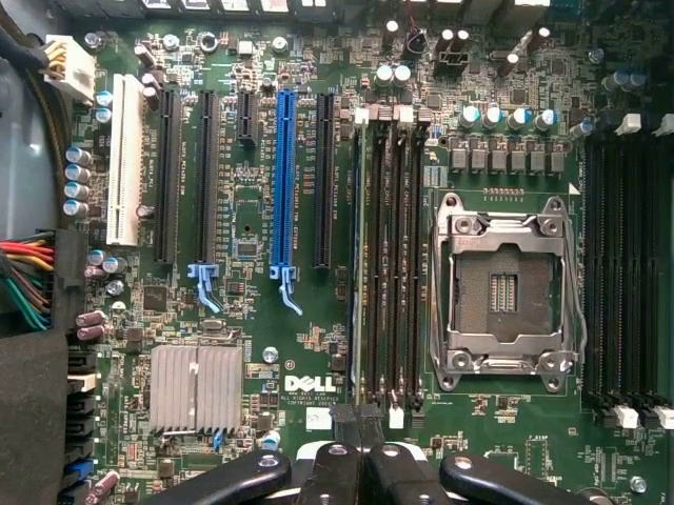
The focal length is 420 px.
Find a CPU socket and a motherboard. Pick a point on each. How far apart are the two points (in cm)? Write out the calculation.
CPU socket: pixel (499, 276), depth ≈ 21.8 cm
Motherboard: pixel (398, 209), depth ≈ 21.9 cm
Difference across the image ≈ 6.4 cm
Depth difference = 21.9 - 21.8 = 0.1 cm
Total distance = sqrt(difference across the image^2 + depth difference^2) = sqrt(6.4^2 + 0.1^2) = 6.4 cm
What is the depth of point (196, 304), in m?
0.218
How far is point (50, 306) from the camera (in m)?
0.196
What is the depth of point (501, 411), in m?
0.218
